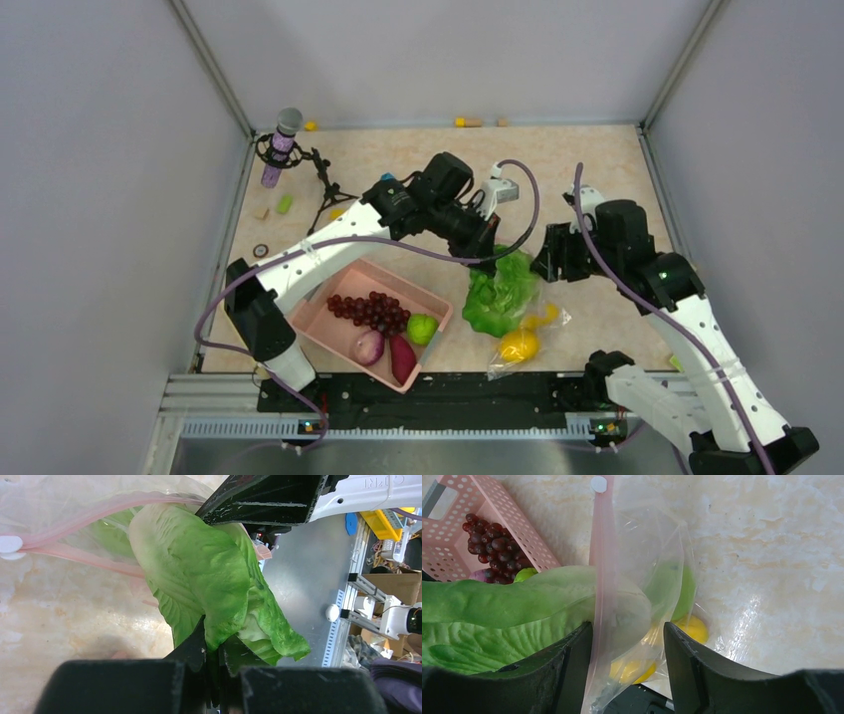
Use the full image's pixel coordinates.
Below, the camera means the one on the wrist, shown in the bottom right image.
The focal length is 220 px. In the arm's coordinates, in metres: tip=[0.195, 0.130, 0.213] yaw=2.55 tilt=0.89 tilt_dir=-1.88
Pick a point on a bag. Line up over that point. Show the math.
Bag: pixel (656, 549)
Going straight down, the gripper lands at: (627, 625)
Gap right in the picture ≈ -0.023 m (as if seen from straight overhead; perspective puts the point's pixel right of the landing spot)
Gap up in the picture ≈ 0.090 m
Picture right, in the arm's axes = (cos(yaw), sin(yaw)) = (cos(2.55), sin(2.55)) = (-0.830, 0.558)
Picture up, in the arm's axes = (-sin(yaw), cos(yaw)) = (-0.558, -0.830)
Move = gap right × picture right + gap up × picture up = -0.023 × (-0.830, 0.558) + 0.090 × (-0.558, -0.830) = (-0.031, -0.088) m
Goal = tip + move = (0.195, 0.130) + (-0.031, -0.088) = (0.164, 0.042) m
Distance to move = √((-0.031)² + (-0.088)²) = 0.093 m
Already lined up (within 0.02 m)? 0.093 ≥ 0.02, so no
